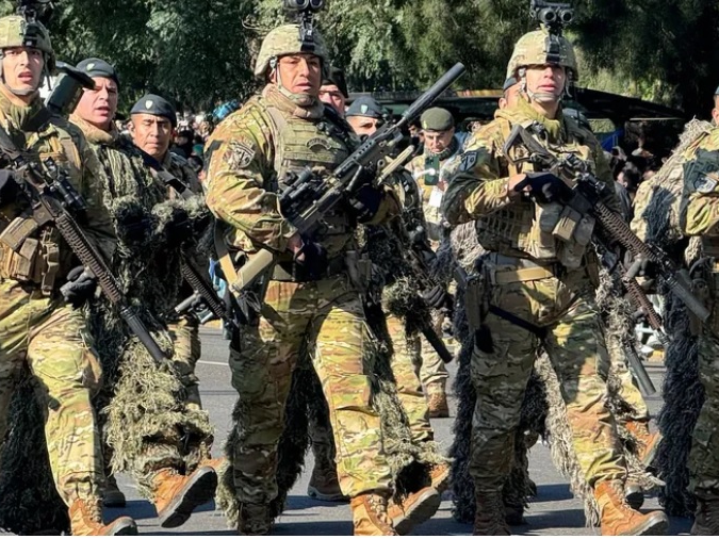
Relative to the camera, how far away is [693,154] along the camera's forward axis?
15094mm

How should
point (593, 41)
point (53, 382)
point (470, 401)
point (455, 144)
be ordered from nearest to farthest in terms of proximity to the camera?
1. point (53, 382)
2. point (470, 401)
3. point (455, 144)
4. point (593, 41)

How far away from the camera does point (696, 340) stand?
15982 mm

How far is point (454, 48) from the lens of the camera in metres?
37.9

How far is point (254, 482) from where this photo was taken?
14904 mm

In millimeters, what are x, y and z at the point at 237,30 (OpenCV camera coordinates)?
(-1634, -3191, 42857)

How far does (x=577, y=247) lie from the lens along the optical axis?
14596mm

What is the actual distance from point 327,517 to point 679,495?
70.2 inches

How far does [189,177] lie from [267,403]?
3.44 meters

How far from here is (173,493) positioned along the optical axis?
14.6 meters

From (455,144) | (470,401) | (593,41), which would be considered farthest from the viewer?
(593,41)

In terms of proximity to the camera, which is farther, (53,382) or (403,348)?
(403,348)

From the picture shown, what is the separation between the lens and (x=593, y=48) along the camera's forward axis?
3457 centimetres

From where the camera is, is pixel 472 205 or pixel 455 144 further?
pixel 455 144

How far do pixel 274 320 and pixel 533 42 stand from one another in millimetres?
1804

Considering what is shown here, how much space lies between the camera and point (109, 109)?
16.6 metres

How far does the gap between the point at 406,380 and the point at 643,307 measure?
1.30 meters

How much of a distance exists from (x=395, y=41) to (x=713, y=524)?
24884 mm

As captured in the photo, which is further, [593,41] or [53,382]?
[593,41]

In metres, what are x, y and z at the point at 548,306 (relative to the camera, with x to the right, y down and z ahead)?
(0.86, 0.17, 14.57)

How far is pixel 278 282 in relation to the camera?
46.7ft

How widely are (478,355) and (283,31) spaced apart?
1.83 m

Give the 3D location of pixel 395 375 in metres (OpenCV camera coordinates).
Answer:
(0.19, 0.55, 16.71)
